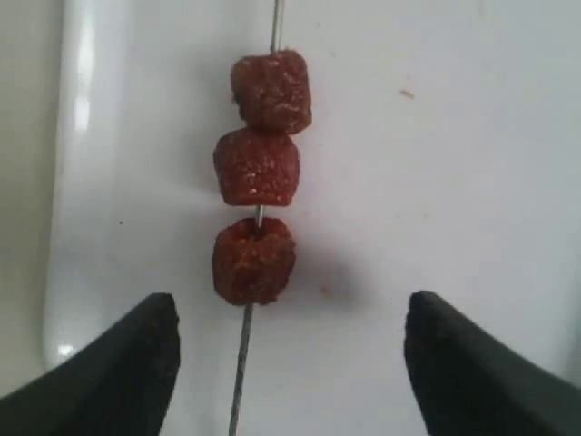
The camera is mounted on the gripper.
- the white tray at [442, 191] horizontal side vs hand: right
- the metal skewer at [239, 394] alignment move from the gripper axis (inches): left: 0.7, down: 1.9
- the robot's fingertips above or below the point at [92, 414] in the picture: above
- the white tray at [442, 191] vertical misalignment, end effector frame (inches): up: 1.2
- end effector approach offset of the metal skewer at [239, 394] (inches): 1.0
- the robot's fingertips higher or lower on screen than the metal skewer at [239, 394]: higher
